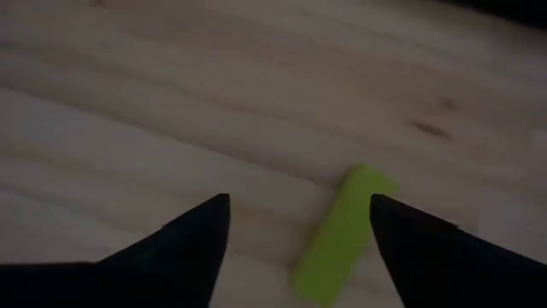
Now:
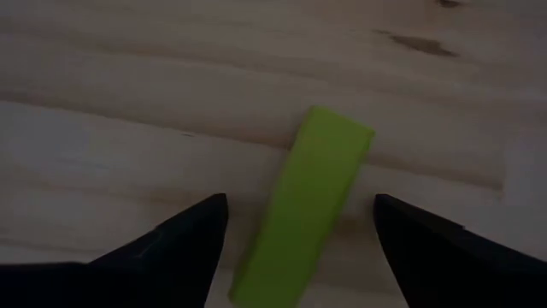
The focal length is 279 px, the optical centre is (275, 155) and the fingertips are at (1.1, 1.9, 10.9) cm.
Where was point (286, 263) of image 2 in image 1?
[330, 264]
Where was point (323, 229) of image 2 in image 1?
[358, 245]
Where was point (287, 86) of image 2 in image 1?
[339, 146]
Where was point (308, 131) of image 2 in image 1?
[354, 179]
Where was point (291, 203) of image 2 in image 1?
[338, 225]
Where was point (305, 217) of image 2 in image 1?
[346, 236]
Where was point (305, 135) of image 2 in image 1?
[353, 182]
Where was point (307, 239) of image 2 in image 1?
[346, 250]
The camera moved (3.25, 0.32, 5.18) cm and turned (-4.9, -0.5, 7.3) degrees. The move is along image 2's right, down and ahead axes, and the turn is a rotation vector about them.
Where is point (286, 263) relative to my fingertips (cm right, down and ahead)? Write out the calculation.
Same point in image 1: (330, 264)
Lens distortion: small
Corrected for the turn = (330, 264) rotated by (4.9, 0.5, -7.3) degrees = (343, 230)
Disparity in x = 343 - 286 = 57 px
Pixels from centre = 343 - 275 = 68 px
Depth = (focal length * move right - pixels from centre * move ahead) / disparity = (279 * 3.25 - 68 * 5.18) / 57 = (906.75 - 352.24) / 57 = 554.51 / 57 = 9.7 cm
Right of the camera = (x - centre x) * depth / focal length = (286 - 275) * 9.7 / 279 = 0.4 cm
Down from the camera = (y - centre y) * depth / focal length = (263 - 155) * 9.7 / 279 = 3.8 cm
Offset = (right, down, depth) - fingertips = (0.4, 3.8, 9.7) - (1.1, 1.9, 10.9) = (-0.7, 1.9, -1.2) cm
Between the fingers? maybe
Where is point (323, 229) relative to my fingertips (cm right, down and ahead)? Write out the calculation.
Same point in image 1: (358, 245)
Lens distortion: small
Corrected for the turn = (358, 245) rotated by (4.9, 0.5, -7.3) degrees = (368, 208)
Disparity in x = 368 - 323 = 45 px
Pixels from centre = 368 - 275 = 93 px
Depth = (focal length * move right - pixels from centre * move ahead) / disparity = (279 * 3.25 - 93 * 5.18) / 45 = (906.75 - 481.74) / 45 = 425.01 / 45 = 9.4 cm
Right of the camera = (x - centre x) * depth / focal length = (323 - 275) * 9.4 / 279 = 1.6 cm
Down from the camera = (y - centre y) * depth / focal length = (229 - 155) * 9.4 / 279 = 2.5 cm
Offset = (right, down, depth) - fingertips = (1.6, 2.5, 9.4) - (1.1, 1.9, 10.9) = (0.5, 0.6, -1.5) cm
Between the fingers? yes
